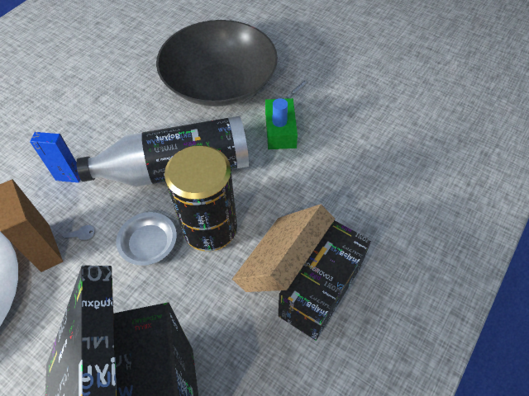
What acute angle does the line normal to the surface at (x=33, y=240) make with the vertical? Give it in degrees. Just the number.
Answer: 90
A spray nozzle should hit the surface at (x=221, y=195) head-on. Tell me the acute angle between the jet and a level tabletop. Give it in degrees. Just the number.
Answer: 0
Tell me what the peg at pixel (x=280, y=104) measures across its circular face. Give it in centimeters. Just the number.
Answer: 1.9
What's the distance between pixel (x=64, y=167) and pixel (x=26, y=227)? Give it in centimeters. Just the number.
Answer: 12.8
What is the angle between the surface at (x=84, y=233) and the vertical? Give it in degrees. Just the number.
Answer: 89
